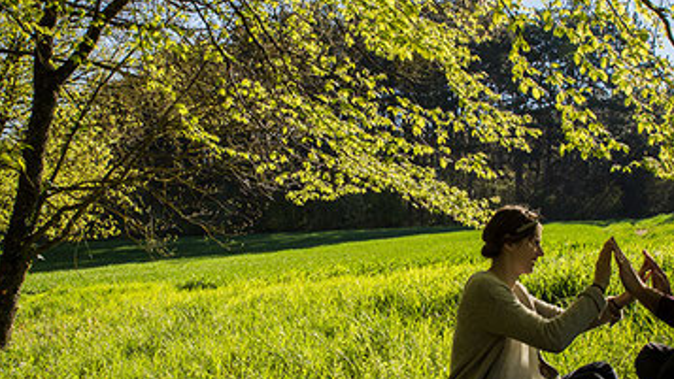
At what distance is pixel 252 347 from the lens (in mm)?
7194

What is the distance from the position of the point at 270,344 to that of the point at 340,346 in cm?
90

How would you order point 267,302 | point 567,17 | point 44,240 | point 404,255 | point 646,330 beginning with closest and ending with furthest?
point 567,17, point 646,330, point 44,240, point 267,302, point 404,255

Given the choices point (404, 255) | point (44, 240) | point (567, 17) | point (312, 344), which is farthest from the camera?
point (404, 255)

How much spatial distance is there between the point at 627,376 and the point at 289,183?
4.98m

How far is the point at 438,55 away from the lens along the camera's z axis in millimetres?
5603

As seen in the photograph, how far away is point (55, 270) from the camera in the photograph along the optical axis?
3269 cm

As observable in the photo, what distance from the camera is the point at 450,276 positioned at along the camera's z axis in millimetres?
9947

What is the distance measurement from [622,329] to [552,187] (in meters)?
49.1

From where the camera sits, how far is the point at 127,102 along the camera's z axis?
28.5 ft

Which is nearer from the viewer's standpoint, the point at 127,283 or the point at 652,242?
the point at 652,242

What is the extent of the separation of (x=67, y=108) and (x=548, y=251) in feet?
32.9

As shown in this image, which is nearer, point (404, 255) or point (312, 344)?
point (312, 344)

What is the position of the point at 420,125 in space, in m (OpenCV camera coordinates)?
(0.84, -0.64, 5.98)

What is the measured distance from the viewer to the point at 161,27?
667 centimetres

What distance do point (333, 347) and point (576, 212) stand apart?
4753 centimetres

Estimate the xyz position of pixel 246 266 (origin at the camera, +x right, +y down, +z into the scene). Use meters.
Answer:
(-3.19, 2.79, 22.40)

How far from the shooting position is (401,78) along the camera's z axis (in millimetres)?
5811

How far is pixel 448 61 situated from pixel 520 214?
8.94ft

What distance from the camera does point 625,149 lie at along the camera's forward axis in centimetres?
461

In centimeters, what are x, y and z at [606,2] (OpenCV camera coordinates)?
(199, -137, 428)

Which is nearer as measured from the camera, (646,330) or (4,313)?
(646,330)

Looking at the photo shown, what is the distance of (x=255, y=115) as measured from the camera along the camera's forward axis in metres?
7.64
